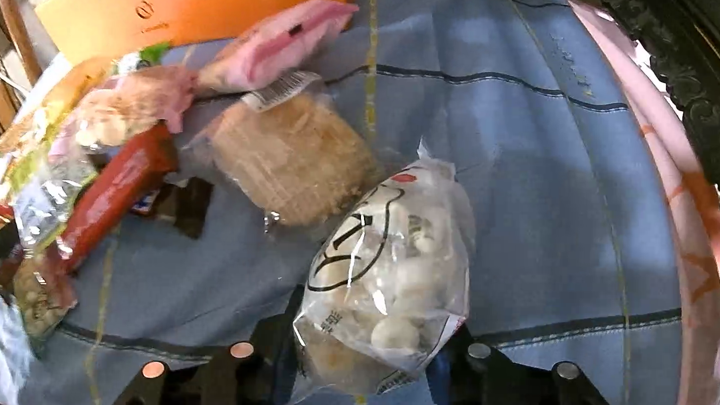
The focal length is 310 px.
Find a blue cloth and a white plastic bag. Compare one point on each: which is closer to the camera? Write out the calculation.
Blue cloth: at (502, 83), depth ≈ 18.5 cm
White plastic bag: at (386, 290), depth ≈ 8.1 cm
Depths: 8.1 < 18.5
Closer: white plastic bag
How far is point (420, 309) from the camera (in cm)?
7.8
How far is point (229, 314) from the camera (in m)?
0.127
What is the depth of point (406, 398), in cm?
11.3
